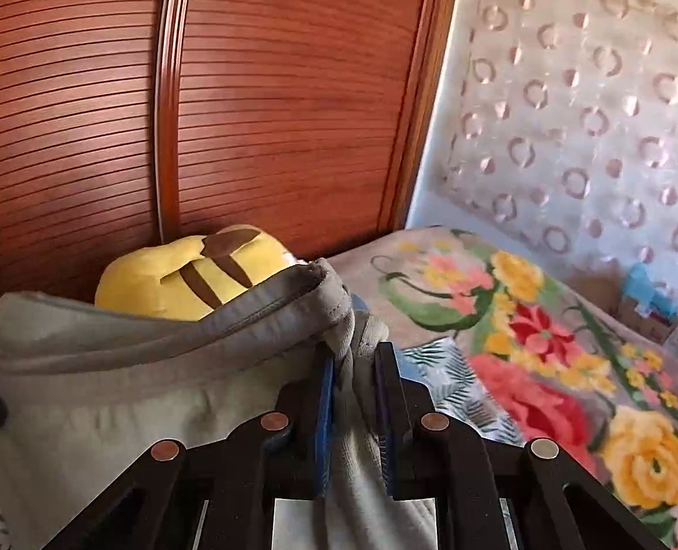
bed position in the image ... x=559, y=389
